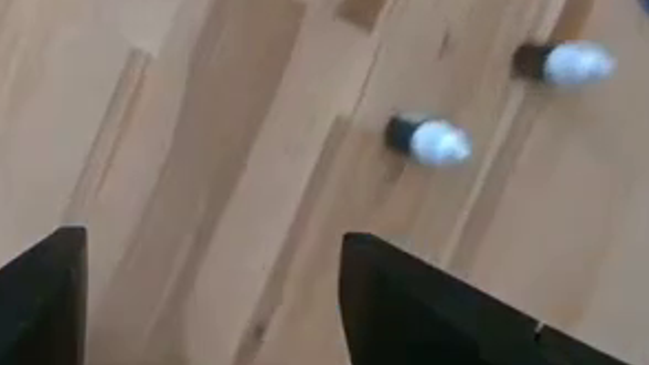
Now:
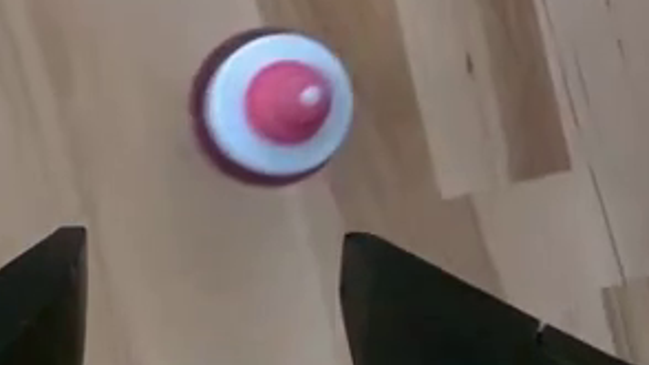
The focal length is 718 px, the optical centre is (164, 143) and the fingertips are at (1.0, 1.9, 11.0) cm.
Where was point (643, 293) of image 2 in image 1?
[356, 139]
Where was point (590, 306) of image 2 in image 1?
[324, 122]
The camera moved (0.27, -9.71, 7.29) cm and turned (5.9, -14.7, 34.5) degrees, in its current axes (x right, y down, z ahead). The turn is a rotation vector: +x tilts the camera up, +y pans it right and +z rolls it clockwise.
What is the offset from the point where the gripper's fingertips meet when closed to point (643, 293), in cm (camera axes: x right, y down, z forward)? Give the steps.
Match in image 1: (356, 139)
Lens distortion: small
Without the rotation = (356, 139) rotated by (-5.9, 14.7, -34.5) degrees = (541, 35)
Parallax in y = 35 − 293 = -258 px
Pixels from centre = 35 − 143 = -108 px
Depth = (focal length × move down − pixels from centre × move ahead) ÷ parallax = (718 × (-9.71) − (-108) × 7.29) ÷ (-258) = (-6971.78 − (-787.32)) ÷ (-258) = -6184.46 ÷ (-258) = 24.0 cm
Right of the camera ≈ 16.2 cm
Down from the camera ≈ 5.1 cm
Offset = (right, down, depth) − fingertips = (16.2, 5.1, 24.0) − (1.0, 1.9, 11.0) = (15.2, 3.2, 13.0) cm
Between the fingers? no
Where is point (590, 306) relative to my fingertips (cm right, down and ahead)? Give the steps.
Match in image 1: (324, 122)
Lens distortion: small
Without the rotation = (324, 122) rotated by (-5.9, 14.7, -34.5) degrees = (498, 42)
Parallax in y = 42 − 306 = -264 px
Pixels from centre = 42 − 143 = -101 px
Depth = (focal length × move down − pixels from centre × move ahead) ÷ parallax = (718 × (-9.71) − (-101) × 7.29) ÷ (-264) = (-6971.78 − (-736.29)) ÷ (-264) = -6235.49 ÷ (-264) = 23.6 cm
Right of the camera ≈ 14.2 cm
Down from the camera ≈ 5.4 cm
Offset = (right, down, depth) − fingertips = (14.2, 5.4, 23.6) − (1.0, 1.9, 11.0) = (13.2, 3.5, 12.6) cm
Between the fingers? no
